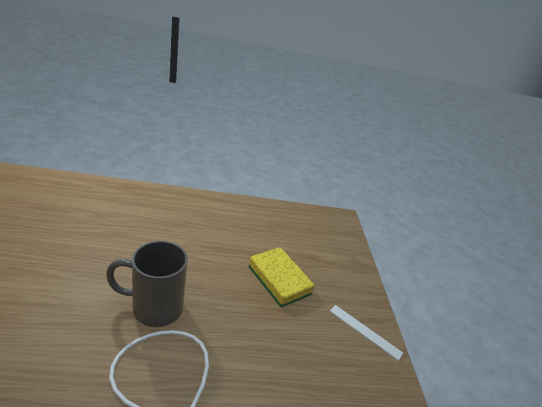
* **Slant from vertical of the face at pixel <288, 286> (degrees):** 90 deg
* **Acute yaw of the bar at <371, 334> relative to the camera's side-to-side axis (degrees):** 39 deg
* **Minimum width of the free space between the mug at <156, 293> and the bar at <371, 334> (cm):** 23.3 cm
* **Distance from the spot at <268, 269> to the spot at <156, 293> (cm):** 20.5 cm
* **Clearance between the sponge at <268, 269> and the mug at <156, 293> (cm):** 13.3 cm
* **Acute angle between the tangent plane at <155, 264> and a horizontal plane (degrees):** 90 deg
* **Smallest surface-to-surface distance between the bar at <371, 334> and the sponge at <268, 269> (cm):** 4.1 cm
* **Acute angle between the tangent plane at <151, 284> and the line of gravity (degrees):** 0 deg
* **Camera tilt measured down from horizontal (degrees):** 34 deg
